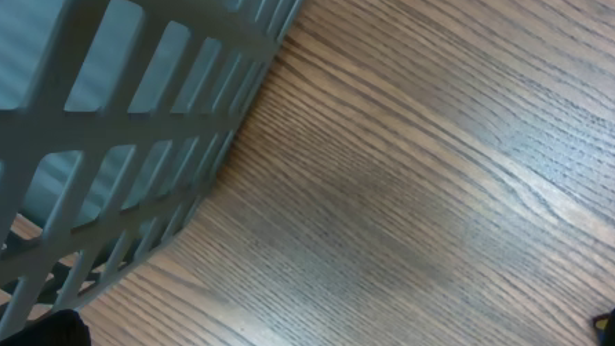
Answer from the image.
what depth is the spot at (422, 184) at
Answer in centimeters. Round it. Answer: 24 cm.
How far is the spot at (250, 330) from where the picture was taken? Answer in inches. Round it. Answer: 11 in.
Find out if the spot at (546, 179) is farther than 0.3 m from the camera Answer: No.
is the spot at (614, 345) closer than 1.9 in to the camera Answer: No.
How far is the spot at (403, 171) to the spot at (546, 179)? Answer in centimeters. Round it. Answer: 7 cm.
